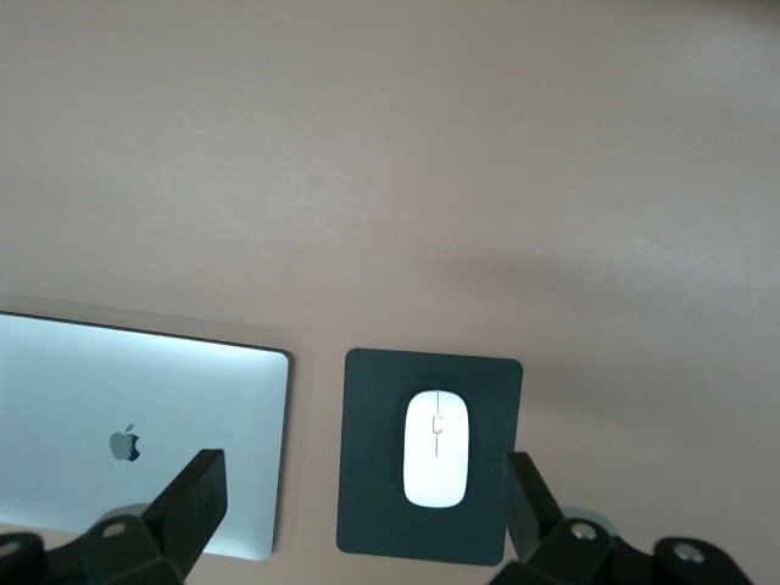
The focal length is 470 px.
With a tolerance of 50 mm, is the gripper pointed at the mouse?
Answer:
no
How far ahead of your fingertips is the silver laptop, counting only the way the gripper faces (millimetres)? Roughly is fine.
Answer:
279
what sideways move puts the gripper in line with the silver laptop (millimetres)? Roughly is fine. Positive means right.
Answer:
-262
